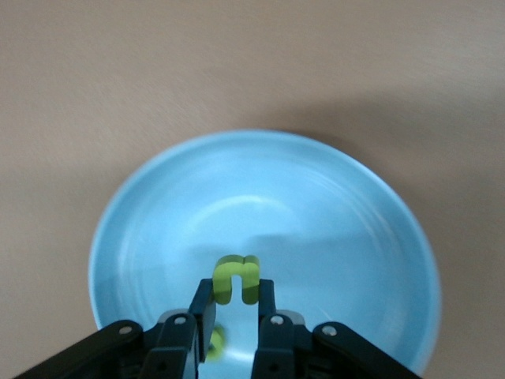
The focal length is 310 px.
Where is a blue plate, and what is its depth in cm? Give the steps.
Location: (276, 197)
Edge pixels: (102, 217), (435, 265)
Span in pixels = sqrt((435 - 102)^2 + (265 - 217)^2) = 336 px
True span: about 19.8 cm
Depth = focal length * true span / span in pixels = 310 * 19.8 / 336 = 18.3 cm
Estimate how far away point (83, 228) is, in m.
0.21
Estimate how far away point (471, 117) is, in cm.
16.7
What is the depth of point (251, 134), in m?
0.16
